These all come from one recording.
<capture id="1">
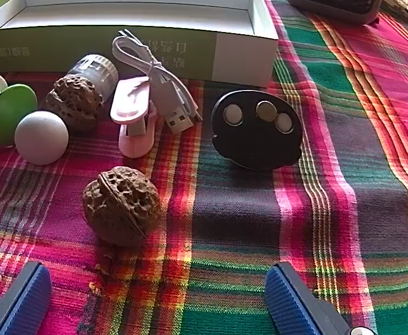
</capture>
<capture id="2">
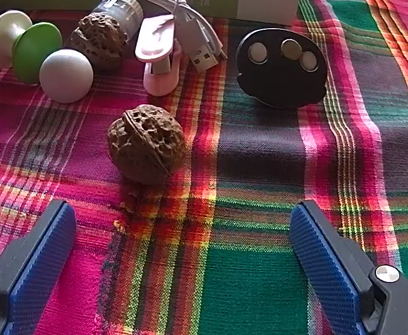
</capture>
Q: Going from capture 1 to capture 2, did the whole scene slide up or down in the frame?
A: up
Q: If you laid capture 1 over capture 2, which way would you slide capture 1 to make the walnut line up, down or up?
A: up
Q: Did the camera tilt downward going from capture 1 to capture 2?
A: yes
